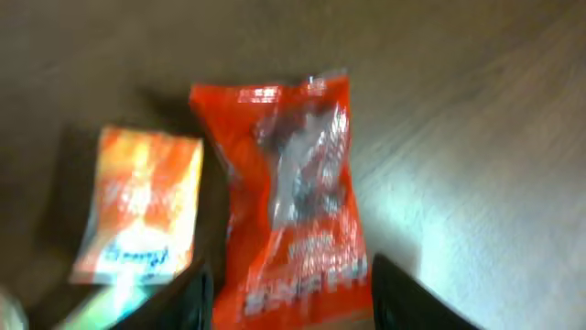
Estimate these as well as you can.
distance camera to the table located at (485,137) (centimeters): 29.1
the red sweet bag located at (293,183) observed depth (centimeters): 17.8
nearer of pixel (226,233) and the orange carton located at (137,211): orange carton located at (137,211)
